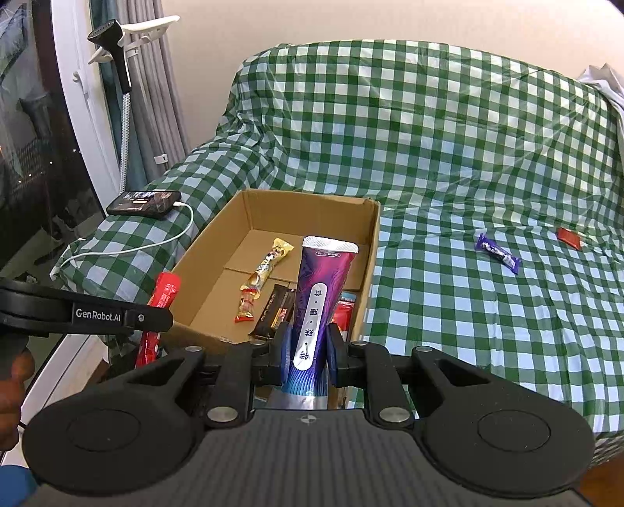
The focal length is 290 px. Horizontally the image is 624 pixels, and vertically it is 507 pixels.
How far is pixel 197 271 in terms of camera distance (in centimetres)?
46.0

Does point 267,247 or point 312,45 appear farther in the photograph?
point 312,45

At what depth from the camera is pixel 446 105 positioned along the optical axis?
0.61m

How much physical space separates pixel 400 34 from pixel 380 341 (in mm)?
808

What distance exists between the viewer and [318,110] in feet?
2.36

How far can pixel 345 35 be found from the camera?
26.42 inches

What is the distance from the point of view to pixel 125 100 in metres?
0.65

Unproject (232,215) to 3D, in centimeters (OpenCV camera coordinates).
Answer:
(-14.8, -8.8, 54.8)

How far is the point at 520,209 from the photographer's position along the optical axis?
0.62 m

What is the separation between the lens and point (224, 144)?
701mm

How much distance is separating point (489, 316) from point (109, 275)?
63.3 cm

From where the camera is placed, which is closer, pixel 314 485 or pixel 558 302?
pixel 314 485

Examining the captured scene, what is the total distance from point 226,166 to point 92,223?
1.07 metres

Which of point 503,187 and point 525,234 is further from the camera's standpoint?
point 503,187

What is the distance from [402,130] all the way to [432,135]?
3.16 inches

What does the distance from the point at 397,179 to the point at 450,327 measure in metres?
0.44

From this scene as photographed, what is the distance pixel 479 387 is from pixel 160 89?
1.21 meters

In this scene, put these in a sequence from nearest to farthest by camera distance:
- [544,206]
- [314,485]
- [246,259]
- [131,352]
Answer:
[314,485], [131,352], [246,259], [544,206]

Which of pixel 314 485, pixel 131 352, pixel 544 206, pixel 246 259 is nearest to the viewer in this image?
pixel 314 485

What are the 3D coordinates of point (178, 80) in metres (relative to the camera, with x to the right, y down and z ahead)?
(-0.528, -0.726, 0.928)

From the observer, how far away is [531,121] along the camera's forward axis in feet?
1.79

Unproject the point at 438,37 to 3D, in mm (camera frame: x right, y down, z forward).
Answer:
(369, -635, 584)

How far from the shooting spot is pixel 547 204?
602 mm
